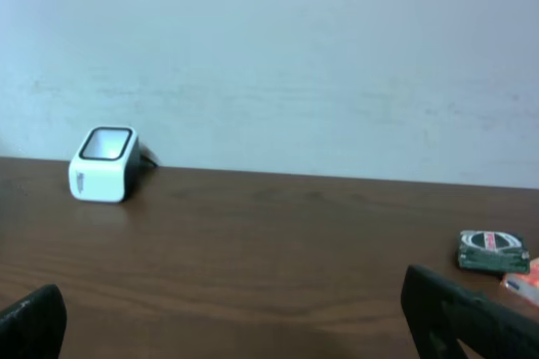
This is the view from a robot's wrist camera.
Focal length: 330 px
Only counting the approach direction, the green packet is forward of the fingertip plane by 23.8cm.
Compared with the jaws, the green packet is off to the right.
